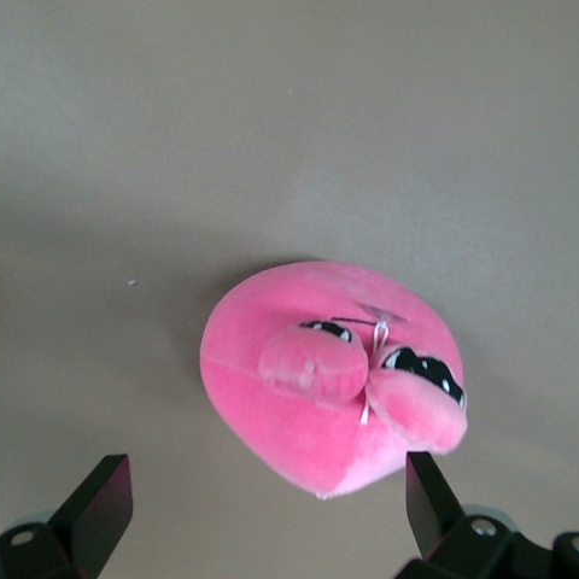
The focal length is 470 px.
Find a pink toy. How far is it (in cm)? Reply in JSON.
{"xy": [329, 367], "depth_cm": 21.6}
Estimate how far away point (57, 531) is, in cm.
11.2
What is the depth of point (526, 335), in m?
0.396
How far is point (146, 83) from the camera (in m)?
0.381
